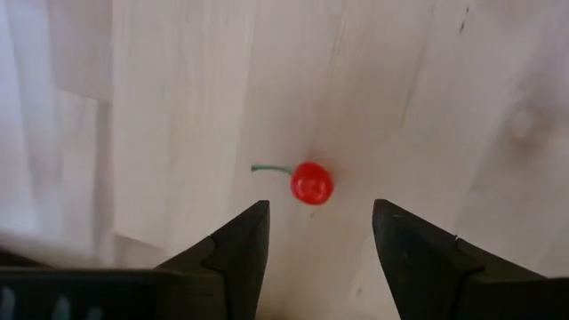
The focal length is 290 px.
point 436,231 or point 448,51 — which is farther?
point 448,51

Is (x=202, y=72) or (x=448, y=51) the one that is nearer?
(x=448, y=51)

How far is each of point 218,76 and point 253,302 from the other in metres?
0.128

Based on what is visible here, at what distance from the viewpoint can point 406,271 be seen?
72 millimetres

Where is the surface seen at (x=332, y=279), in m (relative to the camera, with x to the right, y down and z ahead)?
(0.030, 0.078, 0.193)

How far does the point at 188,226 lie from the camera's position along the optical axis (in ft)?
0.665

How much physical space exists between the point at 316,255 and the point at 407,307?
120 mm

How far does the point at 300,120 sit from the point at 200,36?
0.075 m

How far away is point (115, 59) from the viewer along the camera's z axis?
17.8 centimetres

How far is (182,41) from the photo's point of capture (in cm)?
16.7

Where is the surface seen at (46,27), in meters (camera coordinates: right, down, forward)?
(-0.152, -0.086, 0.180)

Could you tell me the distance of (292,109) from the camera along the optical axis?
166 mm

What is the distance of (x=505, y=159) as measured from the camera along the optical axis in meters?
0.151

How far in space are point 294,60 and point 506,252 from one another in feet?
0.537

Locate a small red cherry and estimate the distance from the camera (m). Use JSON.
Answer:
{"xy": [310, 183], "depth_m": 0.159}

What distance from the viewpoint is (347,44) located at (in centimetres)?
15.1

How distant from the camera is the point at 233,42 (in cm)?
16.1

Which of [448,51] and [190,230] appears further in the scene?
[190,230]
